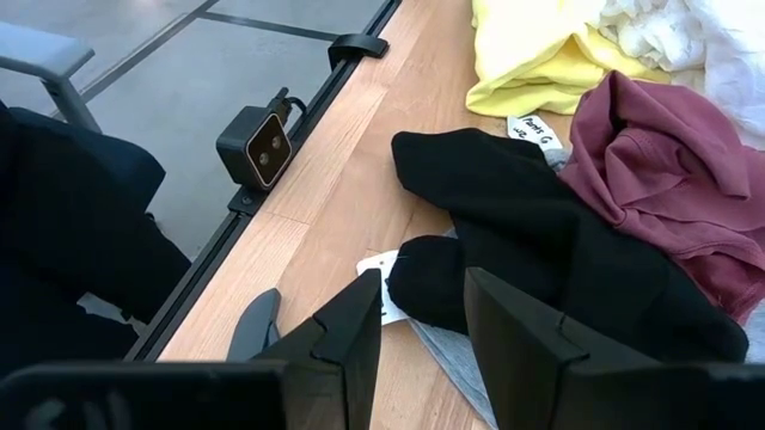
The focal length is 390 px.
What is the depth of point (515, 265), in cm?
20.7
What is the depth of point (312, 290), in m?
0.257
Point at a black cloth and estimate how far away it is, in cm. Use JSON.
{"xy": [532, 233], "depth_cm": 20.5}
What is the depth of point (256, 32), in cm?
202.5
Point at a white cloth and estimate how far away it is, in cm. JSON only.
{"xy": [689, 36], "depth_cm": 28.7}
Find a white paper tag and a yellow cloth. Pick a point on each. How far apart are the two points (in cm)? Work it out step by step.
White paper tag: at (527, 127), depth ~ 33.3 cm
Yellow cloth: at (545, 57), depth ~ 31.6 cm
Gap across the image ~ 5.4 cm
Depth gap = 33.3 - 31.6 = 1.7 cm
Total distance = sqrt(gap across the image**2 + depth gap**2) = sqrt(5.4**2 + 1.7**2) = 5.7 cm
